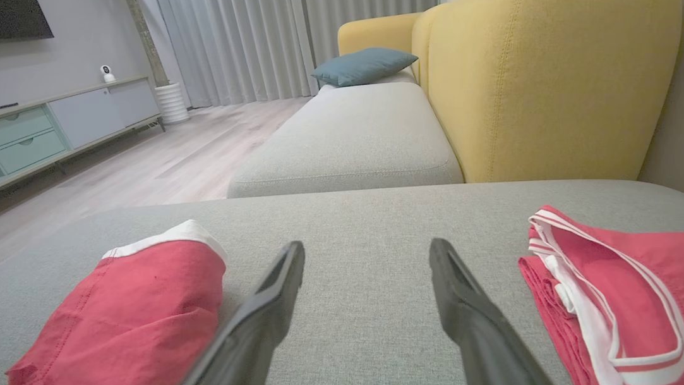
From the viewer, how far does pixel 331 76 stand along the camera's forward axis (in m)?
1.78

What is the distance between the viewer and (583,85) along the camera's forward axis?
1.606ft

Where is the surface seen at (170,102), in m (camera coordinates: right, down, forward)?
(-1.721, -0.893, 3.318)

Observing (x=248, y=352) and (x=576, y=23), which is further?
(x=576, y=23)

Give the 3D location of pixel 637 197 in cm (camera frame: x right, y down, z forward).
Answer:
(40.5, 0.5, 39.1)

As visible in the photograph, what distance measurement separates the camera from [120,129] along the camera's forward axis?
264.1 cm

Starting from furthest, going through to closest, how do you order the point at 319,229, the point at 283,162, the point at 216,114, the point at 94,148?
the point at 216,114 > the point at 94,148 > the point at 283,162 > the point at 319,229

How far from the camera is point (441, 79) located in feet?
3.43

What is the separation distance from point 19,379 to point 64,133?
2618 millimetres

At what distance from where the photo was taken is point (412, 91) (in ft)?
4.48

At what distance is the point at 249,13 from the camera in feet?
11.87

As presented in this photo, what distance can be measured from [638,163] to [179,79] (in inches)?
175.53

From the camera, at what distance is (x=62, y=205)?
1.75 m

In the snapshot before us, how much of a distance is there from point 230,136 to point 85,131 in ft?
3.23

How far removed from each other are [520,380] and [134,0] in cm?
408.3

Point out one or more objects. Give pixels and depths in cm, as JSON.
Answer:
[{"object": "red jersey", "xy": [652, 301], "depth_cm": 20.3}]

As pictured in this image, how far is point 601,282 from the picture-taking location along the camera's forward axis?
227 millimetres

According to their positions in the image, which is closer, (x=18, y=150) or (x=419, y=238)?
(x=419, y=238)
